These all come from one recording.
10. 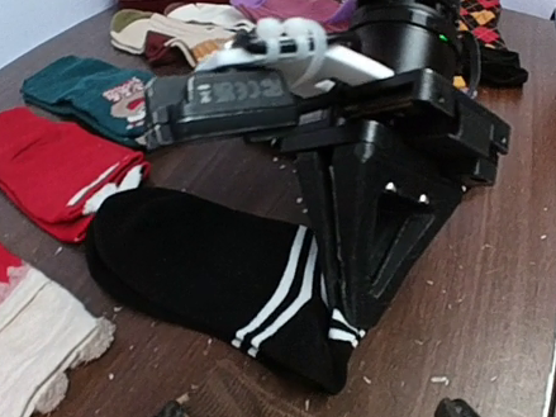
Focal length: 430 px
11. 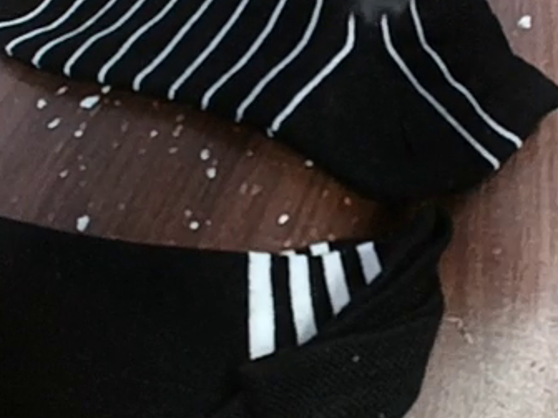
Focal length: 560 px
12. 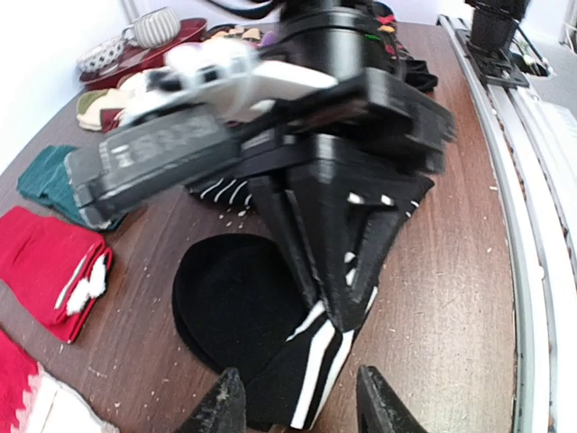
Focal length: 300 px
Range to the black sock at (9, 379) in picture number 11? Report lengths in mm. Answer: 105 mm.
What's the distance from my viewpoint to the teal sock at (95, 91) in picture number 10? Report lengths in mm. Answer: 365 mm.
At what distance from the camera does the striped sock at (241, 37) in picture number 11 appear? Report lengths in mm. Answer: 158 mm.
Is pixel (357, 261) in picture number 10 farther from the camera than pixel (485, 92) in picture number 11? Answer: Yes.
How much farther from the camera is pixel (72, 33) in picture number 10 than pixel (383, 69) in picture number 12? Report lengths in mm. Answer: 454 mm.
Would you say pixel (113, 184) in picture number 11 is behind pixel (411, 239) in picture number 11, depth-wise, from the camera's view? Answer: Yes.
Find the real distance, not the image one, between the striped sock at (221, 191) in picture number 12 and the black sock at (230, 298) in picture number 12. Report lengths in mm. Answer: 86 mm.
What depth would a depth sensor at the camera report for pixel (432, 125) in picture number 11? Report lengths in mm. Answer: 138 mm.
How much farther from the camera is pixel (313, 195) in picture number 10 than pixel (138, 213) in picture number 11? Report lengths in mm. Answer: 59 mm.
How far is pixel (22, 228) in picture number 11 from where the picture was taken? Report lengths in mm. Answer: 125 mm.
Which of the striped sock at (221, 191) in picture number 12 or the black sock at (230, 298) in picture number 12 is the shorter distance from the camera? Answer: The black sock.
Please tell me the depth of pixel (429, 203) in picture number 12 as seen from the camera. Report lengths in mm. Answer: 195 mm.
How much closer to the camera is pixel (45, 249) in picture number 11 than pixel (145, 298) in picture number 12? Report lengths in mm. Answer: 58 mm.
